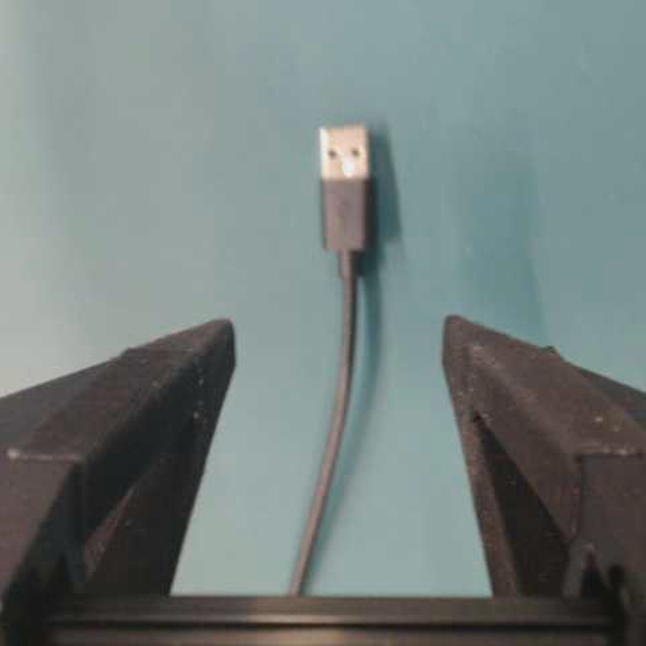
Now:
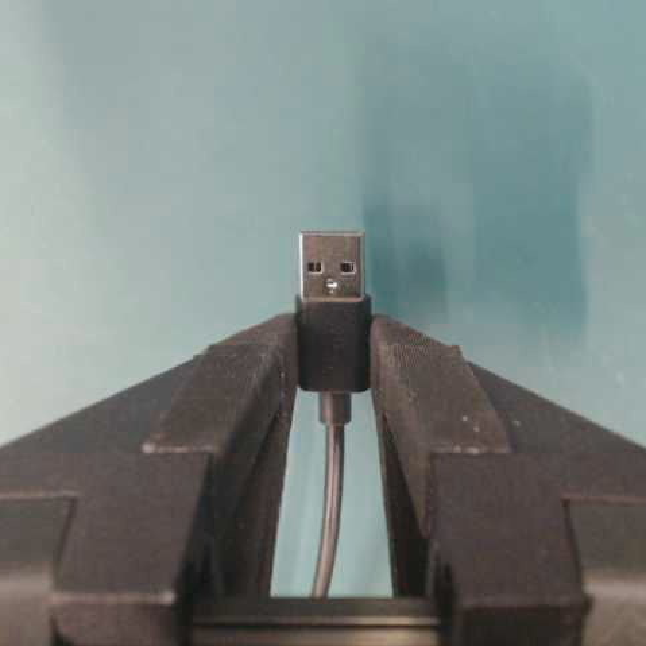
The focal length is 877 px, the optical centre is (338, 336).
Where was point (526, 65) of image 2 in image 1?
out of view
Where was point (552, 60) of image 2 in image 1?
out of view
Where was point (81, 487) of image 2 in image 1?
on the gripper
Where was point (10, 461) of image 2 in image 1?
on the gripper
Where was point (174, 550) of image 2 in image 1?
on the gripper
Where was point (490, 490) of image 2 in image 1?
on the gripper
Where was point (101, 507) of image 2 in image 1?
on the gripper
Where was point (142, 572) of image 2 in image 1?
on the gripper
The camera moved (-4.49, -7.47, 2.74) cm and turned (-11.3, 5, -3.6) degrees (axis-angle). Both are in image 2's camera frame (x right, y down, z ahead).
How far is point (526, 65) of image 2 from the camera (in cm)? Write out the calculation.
In image 1: out of view, so can't triangulate
Depth by eye ≈ 16.8 cm
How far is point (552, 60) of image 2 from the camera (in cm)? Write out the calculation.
In image 1: out of view, so can't triangulate
Depth by eye ≈ 16.7 cm
